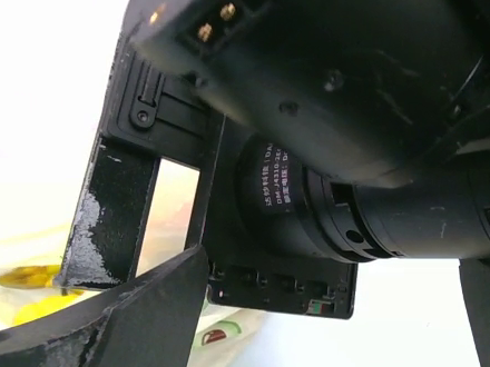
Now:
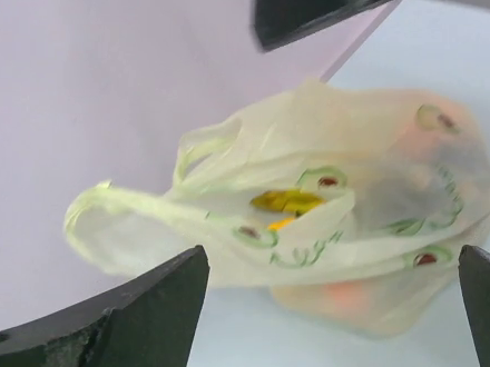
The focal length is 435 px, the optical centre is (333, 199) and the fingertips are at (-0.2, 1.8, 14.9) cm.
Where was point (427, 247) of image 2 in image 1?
[217, 323]
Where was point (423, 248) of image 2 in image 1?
[214, 325]
